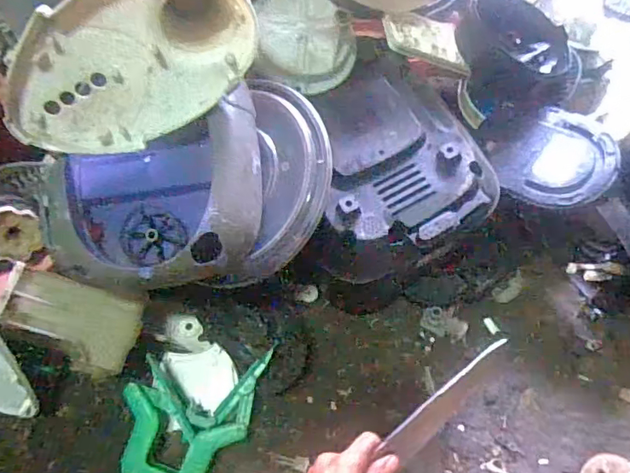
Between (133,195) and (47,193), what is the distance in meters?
0.081

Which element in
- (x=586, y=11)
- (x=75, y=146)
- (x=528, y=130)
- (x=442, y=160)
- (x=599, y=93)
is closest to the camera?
(x=75, y=146)

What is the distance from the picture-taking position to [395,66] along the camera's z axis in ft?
2.208

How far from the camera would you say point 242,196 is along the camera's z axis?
0.530 m

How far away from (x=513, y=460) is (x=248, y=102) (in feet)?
1.765

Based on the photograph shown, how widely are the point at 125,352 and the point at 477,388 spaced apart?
45.1cm

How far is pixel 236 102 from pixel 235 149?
0.054m

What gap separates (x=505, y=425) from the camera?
0.670 meters

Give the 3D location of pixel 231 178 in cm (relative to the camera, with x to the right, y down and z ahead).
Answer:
(-8.5, -5.9, 52.6)

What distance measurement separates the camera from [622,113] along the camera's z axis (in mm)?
783

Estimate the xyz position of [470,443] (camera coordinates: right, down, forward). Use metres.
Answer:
(0.196, 0.260, 0.664)

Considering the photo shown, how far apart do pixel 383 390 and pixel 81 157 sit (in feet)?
1.569

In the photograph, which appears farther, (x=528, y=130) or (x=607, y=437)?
(x=528, y=130)

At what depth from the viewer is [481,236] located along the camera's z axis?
744mm

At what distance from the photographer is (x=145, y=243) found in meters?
0.537

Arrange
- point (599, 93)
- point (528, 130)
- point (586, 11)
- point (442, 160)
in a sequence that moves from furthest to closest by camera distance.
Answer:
point (586, 11) → point (599, 93) → point (528, 130) → point (442, 160)

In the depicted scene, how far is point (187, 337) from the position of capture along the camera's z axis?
0.740 m

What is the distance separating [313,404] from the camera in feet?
2.304

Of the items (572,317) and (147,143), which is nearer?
(147,143)

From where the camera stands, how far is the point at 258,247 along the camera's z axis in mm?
538

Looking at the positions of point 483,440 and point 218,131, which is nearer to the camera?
point 218,131

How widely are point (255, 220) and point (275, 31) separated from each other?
26.7cm

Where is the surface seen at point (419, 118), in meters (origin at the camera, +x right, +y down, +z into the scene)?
(0.130, -0.148, 0.641)
